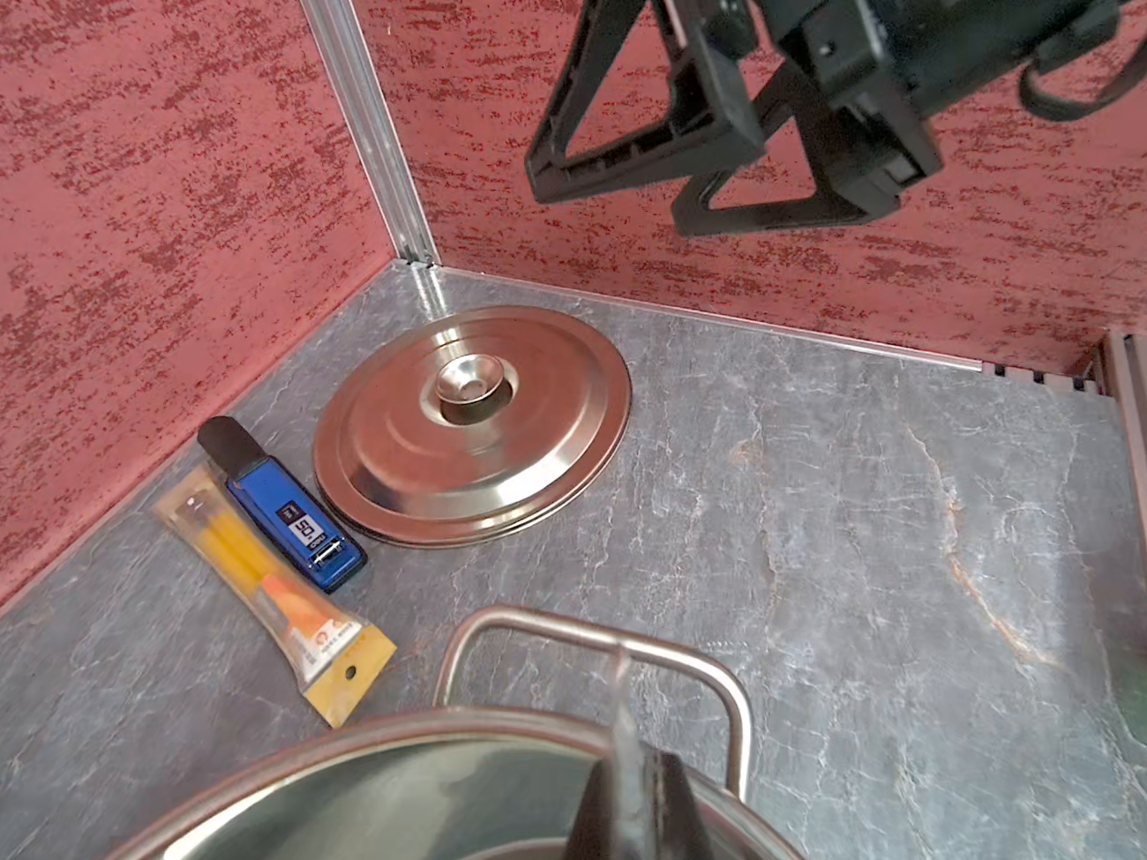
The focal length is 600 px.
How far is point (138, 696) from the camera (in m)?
0.365
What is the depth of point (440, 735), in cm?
17.3
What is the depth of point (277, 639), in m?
0.373
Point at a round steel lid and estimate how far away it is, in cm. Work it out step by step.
Position in the image: (470, 427)
Edge pixels: (316, 478), (627, 374)
Size in the image = sqrt((627 - 316)**2 + (478 - 374)**2) = 328 px
Physical size ~ 26.0 cm
Depth = focal length * physical size / size in the image = 600 * 26.0 / 328 = 47.6 cm
